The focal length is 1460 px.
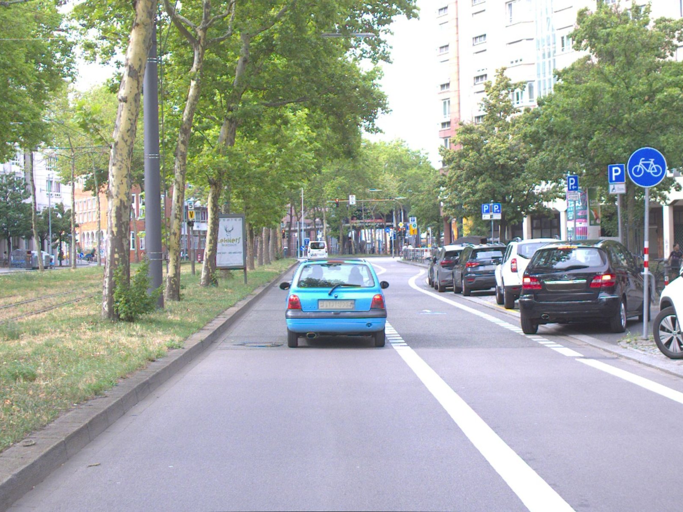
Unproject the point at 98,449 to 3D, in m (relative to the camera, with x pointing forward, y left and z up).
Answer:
(10.97, 1.82, -1.45)

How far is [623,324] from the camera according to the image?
24686mm

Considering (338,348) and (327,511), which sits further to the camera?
(338,348)

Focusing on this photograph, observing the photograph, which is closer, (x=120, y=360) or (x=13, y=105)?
(x=120, y=360)

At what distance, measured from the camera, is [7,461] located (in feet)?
30.6

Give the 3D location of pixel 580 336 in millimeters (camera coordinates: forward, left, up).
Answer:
(24595, -4014, -1342)

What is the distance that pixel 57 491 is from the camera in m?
9.02

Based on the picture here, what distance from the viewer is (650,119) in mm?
35217

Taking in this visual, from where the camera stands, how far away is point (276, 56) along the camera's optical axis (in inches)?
2091

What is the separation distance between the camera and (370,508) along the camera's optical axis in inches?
332

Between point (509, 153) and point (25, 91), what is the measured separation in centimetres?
2269

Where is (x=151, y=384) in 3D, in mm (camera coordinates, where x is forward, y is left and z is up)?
(14743, 1917, -1284)

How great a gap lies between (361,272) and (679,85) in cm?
1636

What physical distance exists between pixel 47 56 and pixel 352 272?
51004 mm

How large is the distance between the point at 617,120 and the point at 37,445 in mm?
27759

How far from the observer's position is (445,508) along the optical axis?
333 inches

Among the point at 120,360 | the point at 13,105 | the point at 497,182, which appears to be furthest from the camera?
the point at 497,182

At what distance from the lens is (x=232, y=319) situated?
93.8ft

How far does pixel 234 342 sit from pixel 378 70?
3371cm

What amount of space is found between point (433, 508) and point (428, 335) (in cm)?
1700

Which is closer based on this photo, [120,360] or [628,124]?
[120,360]

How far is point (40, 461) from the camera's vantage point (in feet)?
31.0

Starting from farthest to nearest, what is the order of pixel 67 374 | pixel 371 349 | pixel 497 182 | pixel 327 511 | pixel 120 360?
pixel 497 182 > pixel 371 349 > pixel 120 360 > pixel 67 374 > pixel 327 511
